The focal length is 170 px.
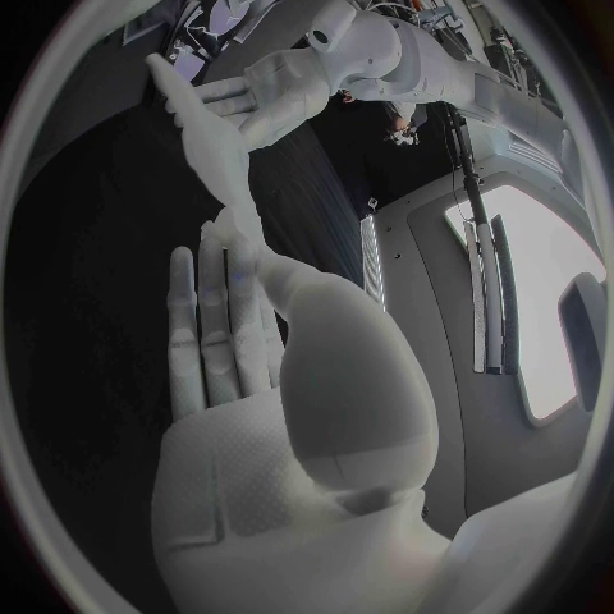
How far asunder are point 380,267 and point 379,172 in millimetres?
1314

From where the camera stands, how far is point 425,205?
1.890m

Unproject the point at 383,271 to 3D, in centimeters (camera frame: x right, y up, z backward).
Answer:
(102.4, 35.0, -201.4)

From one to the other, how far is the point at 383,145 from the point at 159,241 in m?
2.823

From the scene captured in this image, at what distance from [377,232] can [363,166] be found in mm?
864

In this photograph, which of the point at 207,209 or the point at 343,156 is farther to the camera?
the point at 343,156

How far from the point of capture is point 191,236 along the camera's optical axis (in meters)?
0.464

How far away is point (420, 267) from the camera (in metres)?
1.609

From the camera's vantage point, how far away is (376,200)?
2.578 meters

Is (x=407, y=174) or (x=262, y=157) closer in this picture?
(x=262, y=157)

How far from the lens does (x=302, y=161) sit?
1350 millimetres

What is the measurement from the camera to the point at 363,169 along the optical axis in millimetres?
2281

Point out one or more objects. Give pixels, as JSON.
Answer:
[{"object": "mask", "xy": [195, 122]}]

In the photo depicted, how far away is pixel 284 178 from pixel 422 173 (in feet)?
7.842

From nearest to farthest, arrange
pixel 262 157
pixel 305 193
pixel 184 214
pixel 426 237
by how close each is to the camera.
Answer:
pixel 184 214
pixel 262 157
pixel 305 193
pixel 426 237

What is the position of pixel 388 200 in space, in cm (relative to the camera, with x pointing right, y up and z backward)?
(147.3, 145.4, -251.3)

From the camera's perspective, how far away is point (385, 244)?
7.243 feet

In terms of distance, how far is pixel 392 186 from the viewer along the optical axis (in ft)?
7.604
